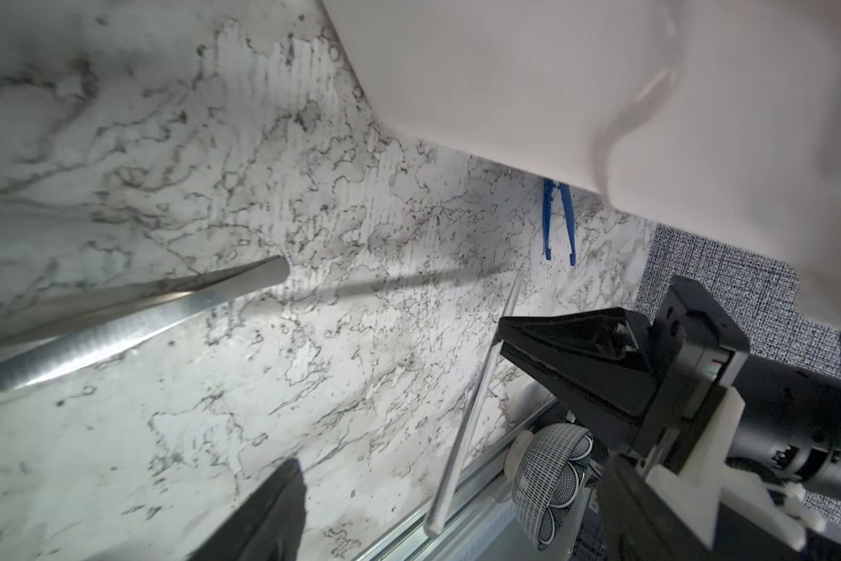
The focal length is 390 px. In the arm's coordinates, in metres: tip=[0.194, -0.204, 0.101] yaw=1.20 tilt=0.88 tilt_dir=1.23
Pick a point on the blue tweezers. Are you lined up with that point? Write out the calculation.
Blue tweezers: pixel (568, 201)
Going straight down, the gripper lands at: (254, 329)
Offset right in the image ≈ 0.230 m
Offset up in the image ≈ -0.003 m
Image right, in the arm's axes = (cos(yaw), sin(yaw)) = (cos(1.20), sin(1.20)) = (0.362, 0.932)
Image up, in the arm's axes = (-sin(yaw), cos(yaw)) = (-0.932, 0.362)
Move = offset right × image right + offset up × image up = 0.230 × (0.362, 0.932) + (-0.003) × (-0.932, 0.362) = (0.086, 0.213) m
Goal = tip + move = (0.194, -0.204) + (0.086, 0.213) = (0.280, 0.009) m
Distance to move = √(0.086² + 0.213²) = 0.230 m
Lined up (within 0.02 m)? 0.230 ≥ 0.02, so no
